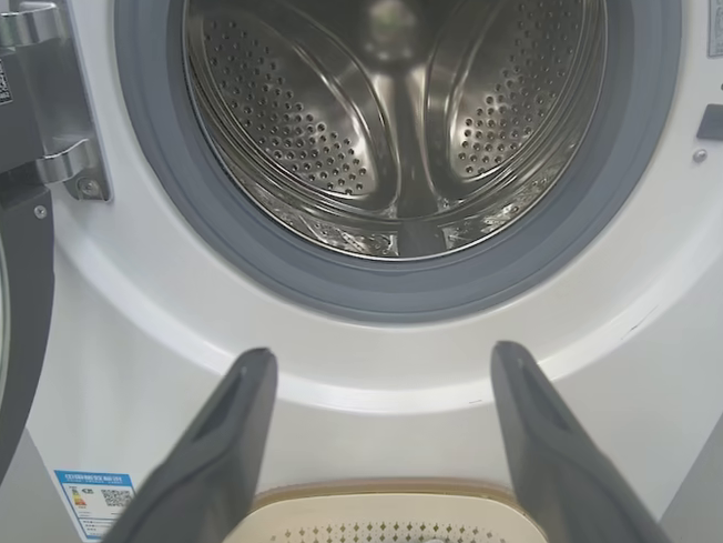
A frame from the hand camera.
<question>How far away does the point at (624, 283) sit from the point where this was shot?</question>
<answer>about 38 cm</answer>
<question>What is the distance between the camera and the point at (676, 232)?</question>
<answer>about 36 cm</answer>
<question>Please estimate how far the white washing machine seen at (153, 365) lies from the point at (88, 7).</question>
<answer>about 23 cm</answer>
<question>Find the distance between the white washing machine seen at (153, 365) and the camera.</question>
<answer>about 40 cm</answer>
